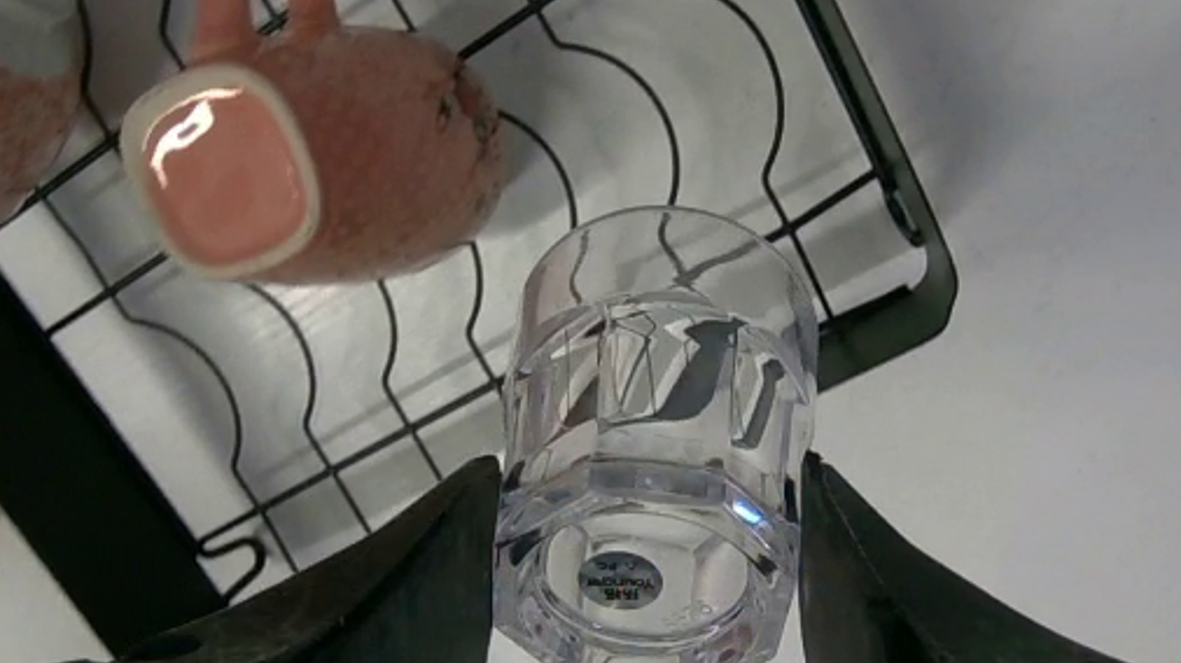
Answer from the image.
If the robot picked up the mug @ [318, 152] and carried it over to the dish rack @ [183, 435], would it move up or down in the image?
down
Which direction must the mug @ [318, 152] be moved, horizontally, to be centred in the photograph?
right
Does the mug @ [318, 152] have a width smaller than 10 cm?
yep
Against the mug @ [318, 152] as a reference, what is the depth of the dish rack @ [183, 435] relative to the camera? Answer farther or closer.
farther
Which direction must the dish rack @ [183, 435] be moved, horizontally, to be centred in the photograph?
right
